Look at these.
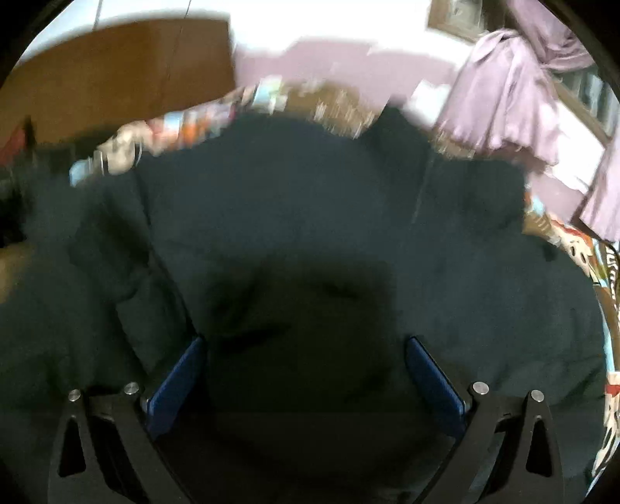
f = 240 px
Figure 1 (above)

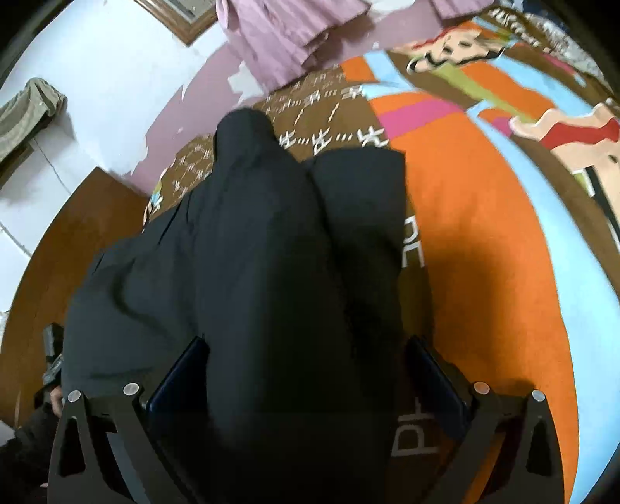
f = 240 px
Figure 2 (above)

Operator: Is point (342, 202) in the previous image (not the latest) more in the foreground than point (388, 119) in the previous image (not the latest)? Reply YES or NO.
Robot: YES
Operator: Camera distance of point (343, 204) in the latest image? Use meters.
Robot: about 0.131m
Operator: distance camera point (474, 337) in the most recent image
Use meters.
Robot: about 0.090m
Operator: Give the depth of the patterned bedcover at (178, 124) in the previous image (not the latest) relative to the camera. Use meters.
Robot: about 0.448m
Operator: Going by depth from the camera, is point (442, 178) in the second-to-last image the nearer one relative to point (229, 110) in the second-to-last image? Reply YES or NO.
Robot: YES
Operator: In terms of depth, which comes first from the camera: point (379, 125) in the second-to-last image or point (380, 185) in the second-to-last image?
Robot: point (380, 185) in the second-to-last image
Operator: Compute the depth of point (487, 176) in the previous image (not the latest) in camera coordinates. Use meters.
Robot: about 0.188m
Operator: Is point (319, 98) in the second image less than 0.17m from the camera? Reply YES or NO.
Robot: NO
